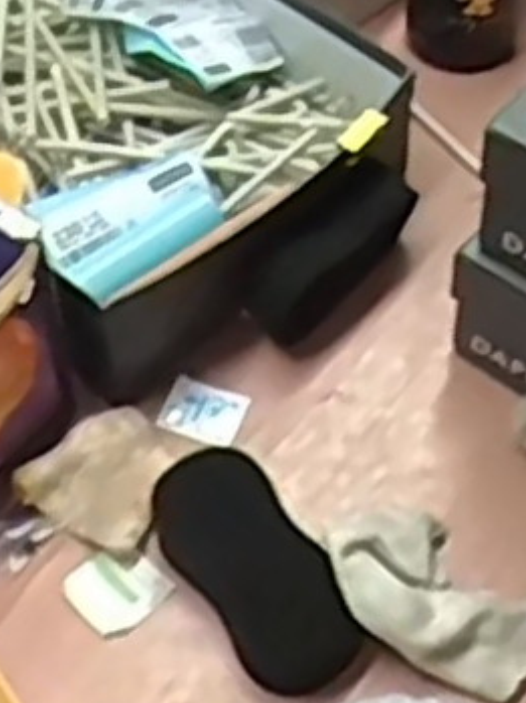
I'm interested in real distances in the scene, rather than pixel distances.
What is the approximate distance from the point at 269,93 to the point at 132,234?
17.8cm

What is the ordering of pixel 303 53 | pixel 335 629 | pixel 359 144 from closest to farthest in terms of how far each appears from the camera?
pixel 335 629 → pixel 359 144 → pixel 303 53

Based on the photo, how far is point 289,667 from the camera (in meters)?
0.69

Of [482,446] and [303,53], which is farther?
[303,53]

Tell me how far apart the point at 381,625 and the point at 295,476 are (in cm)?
11.3

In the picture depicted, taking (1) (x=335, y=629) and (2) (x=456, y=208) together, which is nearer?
(1) (x=335, y=629)

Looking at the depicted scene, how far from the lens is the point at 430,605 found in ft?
2.27

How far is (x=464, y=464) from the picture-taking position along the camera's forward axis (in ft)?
2.53

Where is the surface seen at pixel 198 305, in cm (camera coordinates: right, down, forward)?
(-3.7, -2.7, 78.6)

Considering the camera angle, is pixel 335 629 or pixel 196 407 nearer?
pixel 335 629

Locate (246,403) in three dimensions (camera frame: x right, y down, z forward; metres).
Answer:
(-0.009, 0.029, 0.783)

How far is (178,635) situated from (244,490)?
7.9 centimetres

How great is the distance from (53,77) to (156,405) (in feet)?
0.73

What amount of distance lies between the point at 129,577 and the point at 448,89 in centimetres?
39.4

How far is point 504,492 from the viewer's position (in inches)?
30.12

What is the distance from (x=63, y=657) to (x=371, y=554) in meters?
0.17

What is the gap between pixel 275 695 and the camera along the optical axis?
0.70m

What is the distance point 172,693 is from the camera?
2.288 ft

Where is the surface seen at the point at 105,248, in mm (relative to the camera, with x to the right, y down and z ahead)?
(-88, -57, 756)

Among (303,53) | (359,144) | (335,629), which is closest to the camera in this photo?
(335,629)

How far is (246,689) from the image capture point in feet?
2.29

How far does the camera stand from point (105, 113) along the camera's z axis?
0.82 metres

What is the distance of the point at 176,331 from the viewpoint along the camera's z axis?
2.539 ft
